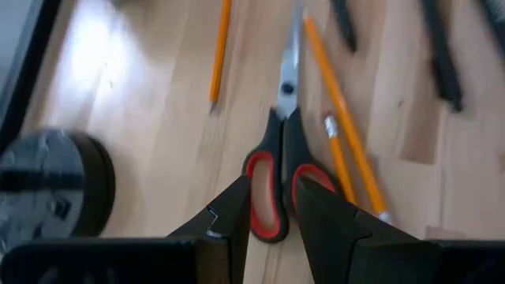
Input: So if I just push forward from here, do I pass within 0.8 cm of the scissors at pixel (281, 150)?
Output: No.
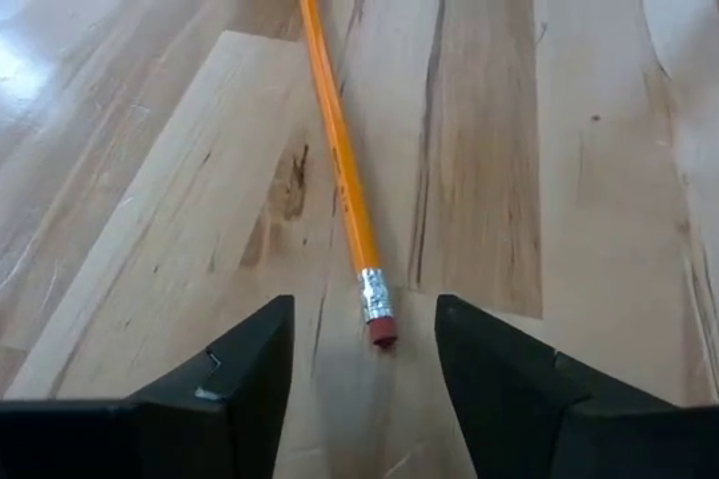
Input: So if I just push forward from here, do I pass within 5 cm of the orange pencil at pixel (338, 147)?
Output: Yes.
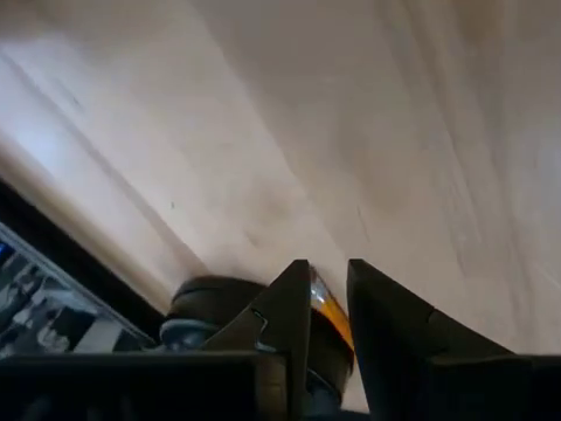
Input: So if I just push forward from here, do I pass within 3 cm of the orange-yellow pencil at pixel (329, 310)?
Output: No.
